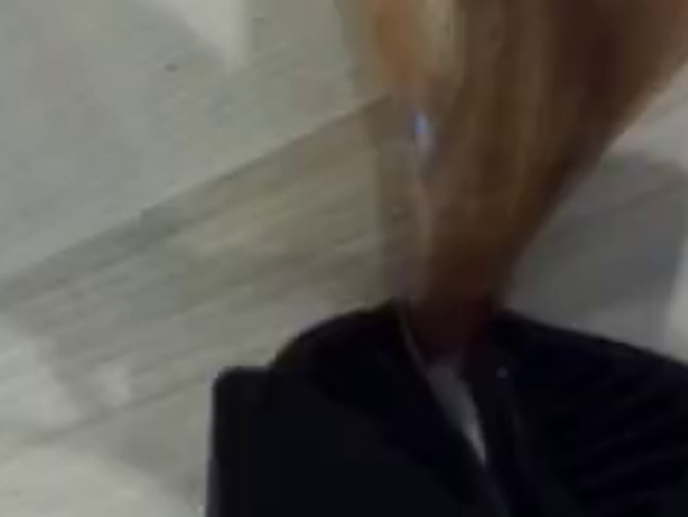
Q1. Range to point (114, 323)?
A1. 206 millimetres

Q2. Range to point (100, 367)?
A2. 211 millimetres

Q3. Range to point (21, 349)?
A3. 206 millimetres

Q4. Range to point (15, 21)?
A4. 175 millimetres

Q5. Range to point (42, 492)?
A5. 225 millimetres

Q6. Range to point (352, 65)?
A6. 186 millimetres

